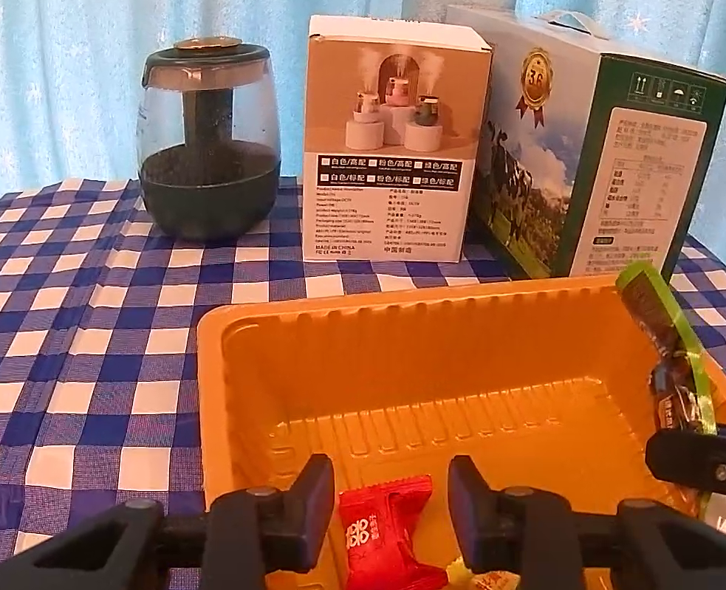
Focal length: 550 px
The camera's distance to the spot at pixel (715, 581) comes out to 6 centimetres.
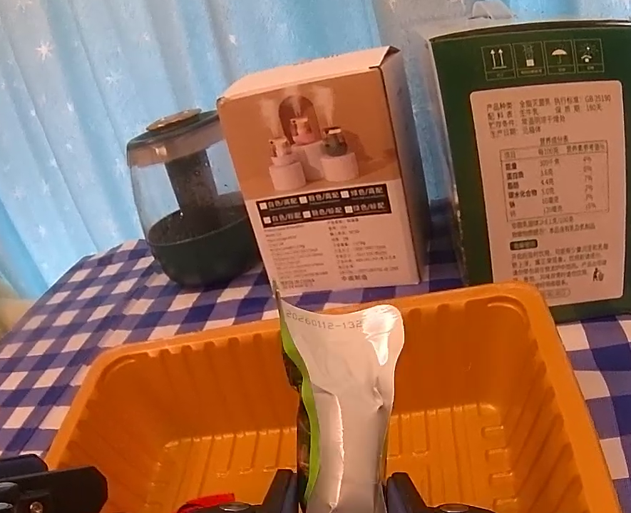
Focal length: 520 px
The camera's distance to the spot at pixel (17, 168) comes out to 109 centimetres.
